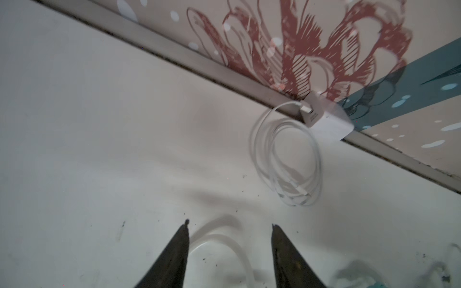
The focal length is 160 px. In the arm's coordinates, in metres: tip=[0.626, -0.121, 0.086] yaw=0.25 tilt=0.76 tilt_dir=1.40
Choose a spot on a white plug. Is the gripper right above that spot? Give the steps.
White plug: pixel (329, 122)
Where the gripper would land: (204, 211)
Offset right in the image: about 0.145 m
Offset up in the image: about 0.091 m
Image right, in the arm's axes = (cos(yaw), sin(yaw)) = (cos(0.25), sin(0.25)) = (0.969, 0.247)
Image up, in the arm's axes = (-sin(yaw), cos(yaw)) = (-0.247, 0.969)
Move = offset right * image right + offset up * image up = 0.145 * (0.969, 0.247) + 0.091 * (-0.247, 0.969) = (0.118, 0.124) m
Goal = tip + move = (0.626, -0.121) + (0.118, 0.124) = (0.744, 0.003) m
Length of the move = sqrt(0.118^2 + 0.124^2) = 0.171 m
Lined up (within 0.02 m)? 0.171 >= 0.02, so no
